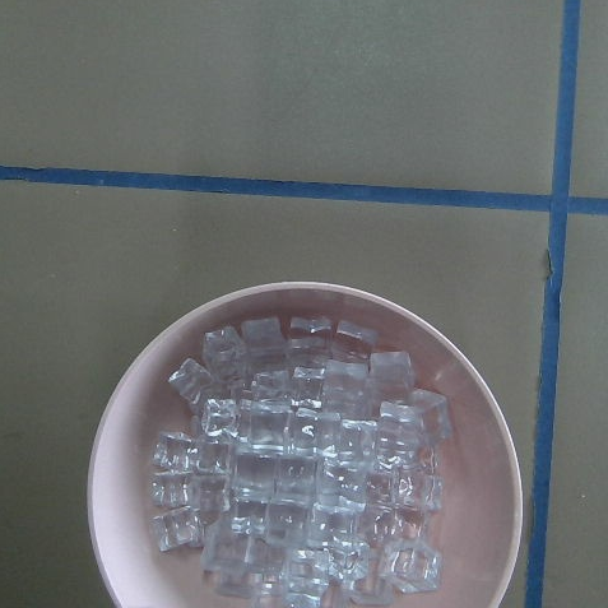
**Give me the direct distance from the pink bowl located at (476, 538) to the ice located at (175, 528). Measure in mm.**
~161 millimeters

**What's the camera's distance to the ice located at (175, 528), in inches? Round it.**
~13 inches

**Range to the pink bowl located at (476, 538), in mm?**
~299 millimeters

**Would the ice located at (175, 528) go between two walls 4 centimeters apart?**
yep

